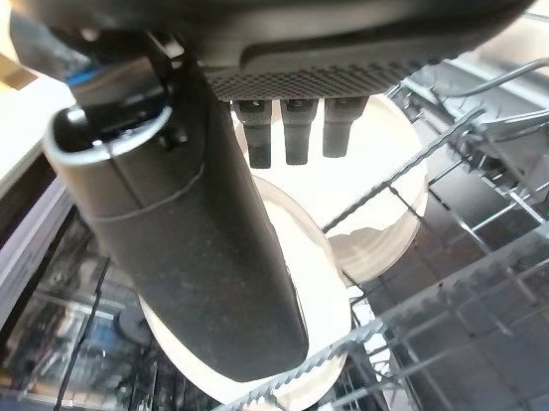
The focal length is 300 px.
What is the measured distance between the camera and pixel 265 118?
0.131m

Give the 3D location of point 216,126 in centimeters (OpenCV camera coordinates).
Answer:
(-1.1, -1.5, 5.6)

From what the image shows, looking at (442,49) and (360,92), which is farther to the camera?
(360,92)

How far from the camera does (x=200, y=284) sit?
64mm

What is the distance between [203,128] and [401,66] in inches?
1.76

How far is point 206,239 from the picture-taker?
0.192 feet

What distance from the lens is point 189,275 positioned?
6.2cm

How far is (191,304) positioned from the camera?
2.62 inches

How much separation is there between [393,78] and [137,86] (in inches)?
2.25

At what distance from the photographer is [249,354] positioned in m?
0.082

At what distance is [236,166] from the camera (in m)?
0.062

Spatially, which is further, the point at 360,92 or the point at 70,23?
the point at 360,92

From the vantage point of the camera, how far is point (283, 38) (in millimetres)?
51

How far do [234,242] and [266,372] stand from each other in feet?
0.169

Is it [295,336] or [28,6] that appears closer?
[28,6]

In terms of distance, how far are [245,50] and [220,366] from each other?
0.080m

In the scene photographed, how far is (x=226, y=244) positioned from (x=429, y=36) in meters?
0.052

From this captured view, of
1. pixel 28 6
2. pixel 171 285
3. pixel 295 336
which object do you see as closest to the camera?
pixel 28 6

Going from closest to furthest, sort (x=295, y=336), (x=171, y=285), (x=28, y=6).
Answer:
(x=28, y=6) < (x=171, y=285) < (x=295, y=336)

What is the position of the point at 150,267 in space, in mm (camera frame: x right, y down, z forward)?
(-25, 12, 59)

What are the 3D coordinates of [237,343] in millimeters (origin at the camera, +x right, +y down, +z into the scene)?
(-10, 37, 78)

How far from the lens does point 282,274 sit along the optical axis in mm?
79

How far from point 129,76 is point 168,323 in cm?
5.3
